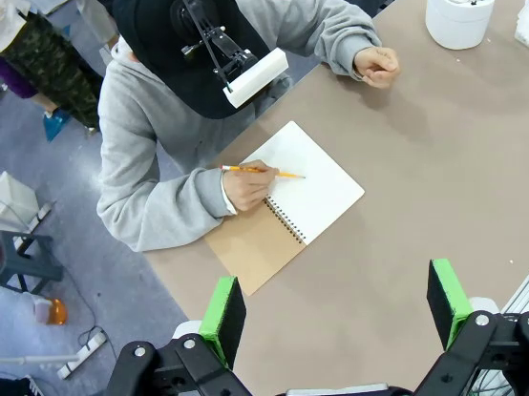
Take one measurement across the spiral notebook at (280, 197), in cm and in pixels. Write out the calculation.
Physical size ≈ 28.2 cm
Opposite edges: (216, 255), (329, 155)
Size in the image = √((329 - 216)² + (255 - 155)²) = 151 px
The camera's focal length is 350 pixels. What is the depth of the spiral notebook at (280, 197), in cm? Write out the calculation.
Distance = focal length · physical size / size in the image = 350 · 28.2 / 151 = 65.4 cm
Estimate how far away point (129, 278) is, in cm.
155.8
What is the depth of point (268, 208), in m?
0.63
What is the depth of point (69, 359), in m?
1.33
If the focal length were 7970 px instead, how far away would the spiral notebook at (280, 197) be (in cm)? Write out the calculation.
Distance = focal length · physical size / size in the image = 7970 · 28.2 / 151 = 1488.4 cm
